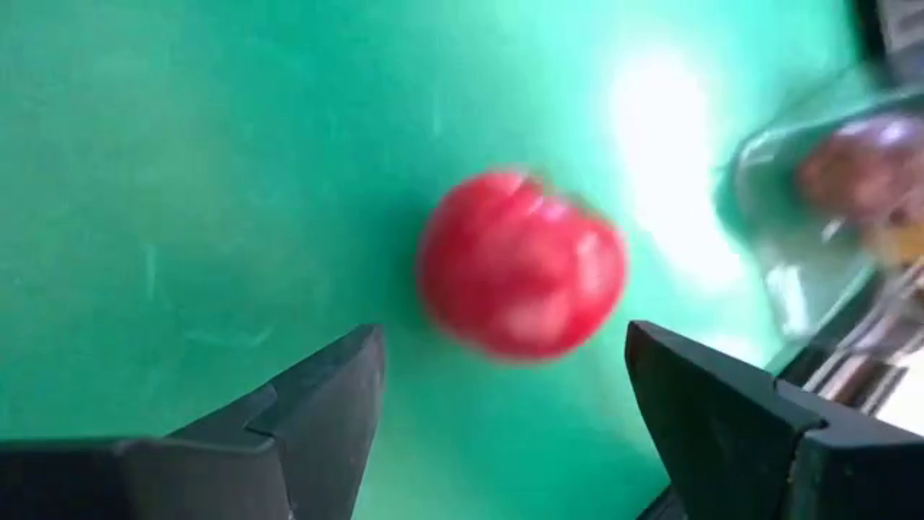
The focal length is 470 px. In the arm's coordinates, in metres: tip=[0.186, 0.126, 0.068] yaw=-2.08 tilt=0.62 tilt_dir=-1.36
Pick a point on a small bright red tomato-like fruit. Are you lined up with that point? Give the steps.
Small bright red tomato-like fruit: pixel (521, 260)
Spot straight below the gripper: (444, 321)
Gap right in the image ≈ 0.017 m
Gap up in the image ≈ 0.020 m
Image right, in the arm's axes = (cos(yaw), sin(yaw)) = (cos(-2.08), sin(-2.08)) = (-0.487, -0.873)
Image up, in the arm's axes = (-sin(yaw), cos(yaw)) = (0.873, -0.487)
Move = gap right × image right + gap up × image up = 0.017 × (-0.487, -0.873) + 0.020 × (0.873, -0.487) = (0.009, -0.025) m
New position = tip + move = (0.186, 0.126) + (0.009, -0.025) = (0.195, 0.101) m
Distance to move = √(0.009² + (-0.025)²) = 0.027 m
Lined up (within 0.02 m)? 0.027 ≥ 0.02, so no
